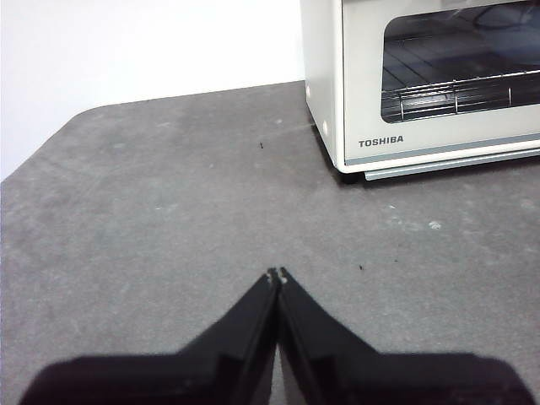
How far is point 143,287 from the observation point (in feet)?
1.021

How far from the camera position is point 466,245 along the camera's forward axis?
0.307 m

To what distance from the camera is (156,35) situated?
68.1 cm

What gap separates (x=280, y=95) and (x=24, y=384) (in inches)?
21.93

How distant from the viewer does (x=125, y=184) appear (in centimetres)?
46.5

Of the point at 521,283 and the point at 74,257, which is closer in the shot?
the point at 521,283

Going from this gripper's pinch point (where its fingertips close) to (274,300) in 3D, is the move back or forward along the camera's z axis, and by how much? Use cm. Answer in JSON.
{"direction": "back", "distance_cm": 1.7}

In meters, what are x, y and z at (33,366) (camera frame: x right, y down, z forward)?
(-0.164, 0.111, 0.260)

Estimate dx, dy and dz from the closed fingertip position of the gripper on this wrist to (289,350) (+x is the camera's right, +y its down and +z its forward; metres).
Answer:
(0.002, 0.007, -0.027)

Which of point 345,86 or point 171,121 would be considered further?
point 171,121

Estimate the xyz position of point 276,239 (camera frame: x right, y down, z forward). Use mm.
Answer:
(0, 32, 342)

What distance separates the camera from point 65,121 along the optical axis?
751mm

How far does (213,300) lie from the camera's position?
29.0cm

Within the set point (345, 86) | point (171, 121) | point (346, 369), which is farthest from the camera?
point (171, 121)

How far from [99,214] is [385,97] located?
1.030 feet

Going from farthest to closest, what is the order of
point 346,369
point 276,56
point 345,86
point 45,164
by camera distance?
point 276,56, point 45,164, point 345,86, point 346,369

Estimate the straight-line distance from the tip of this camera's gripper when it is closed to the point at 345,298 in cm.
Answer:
16.5

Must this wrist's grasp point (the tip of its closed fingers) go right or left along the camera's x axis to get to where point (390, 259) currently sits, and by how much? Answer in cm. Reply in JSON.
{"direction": "right", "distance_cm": 8.9}

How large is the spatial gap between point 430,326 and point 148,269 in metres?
0.225

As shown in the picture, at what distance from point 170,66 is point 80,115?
0.194 meters

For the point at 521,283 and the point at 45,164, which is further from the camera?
the point at 45,164

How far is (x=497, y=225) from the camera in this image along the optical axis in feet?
1.057

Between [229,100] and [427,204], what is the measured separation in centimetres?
44.1

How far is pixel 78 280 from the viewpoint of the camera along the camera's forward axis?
32.8 centimetres

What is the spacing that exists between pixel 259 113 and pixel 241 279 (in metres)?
0.374

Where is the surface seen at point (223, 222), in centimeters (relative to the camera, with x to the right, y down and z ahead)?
(-5.2, 1.9, 37.4)

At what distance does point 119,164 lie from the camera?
515mm
